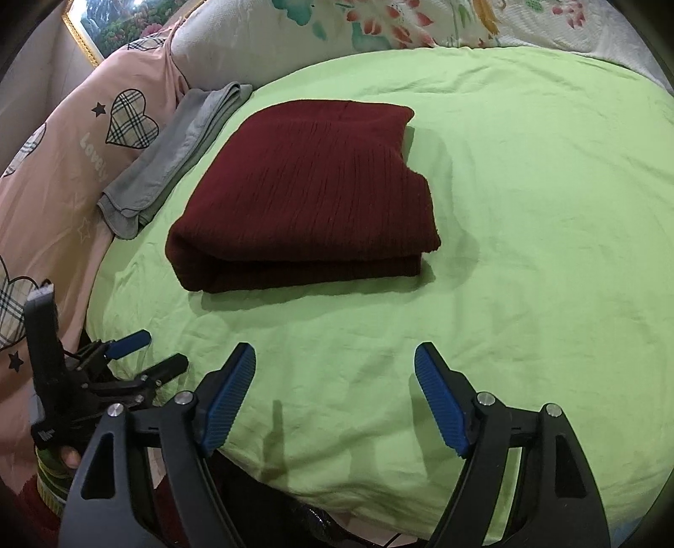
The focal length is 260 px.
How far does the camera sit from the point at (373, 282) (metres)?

About 0.173 m

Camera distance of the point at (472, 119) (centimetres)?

About 23.5 cm

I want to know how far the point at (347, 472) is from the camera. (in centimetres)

About 11.5 cm

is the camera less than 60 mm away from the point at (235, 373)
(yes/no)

No

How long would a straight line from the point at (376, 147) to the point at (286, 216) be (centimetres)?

About 8.1 cm

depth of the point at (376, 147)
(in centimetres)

About 16.8 cm

